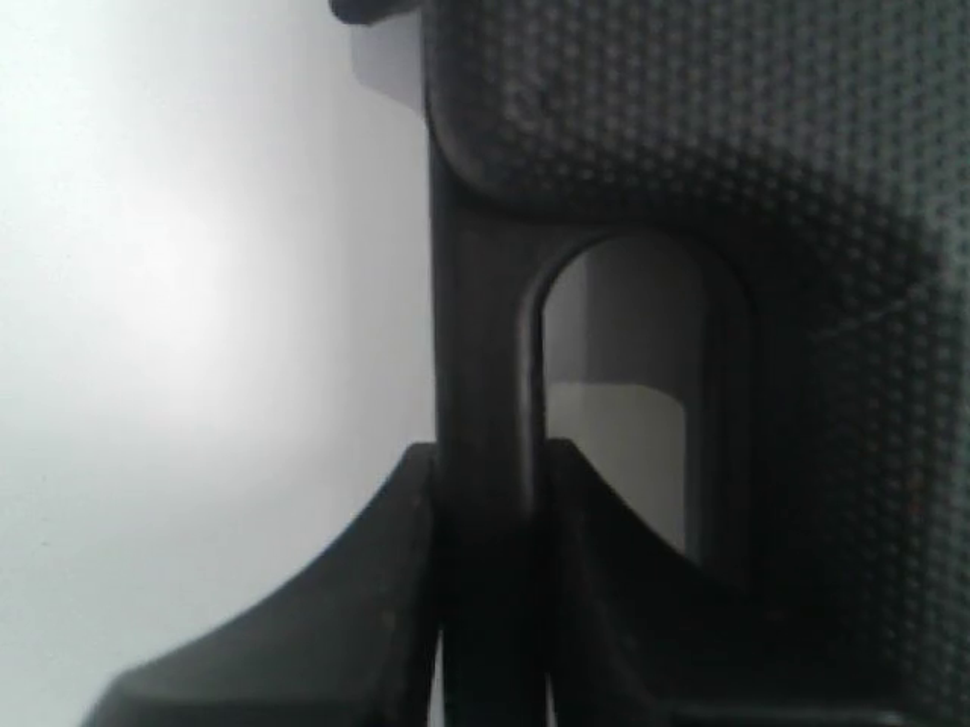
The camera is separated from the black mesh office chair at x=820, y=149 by 2.6 inches.
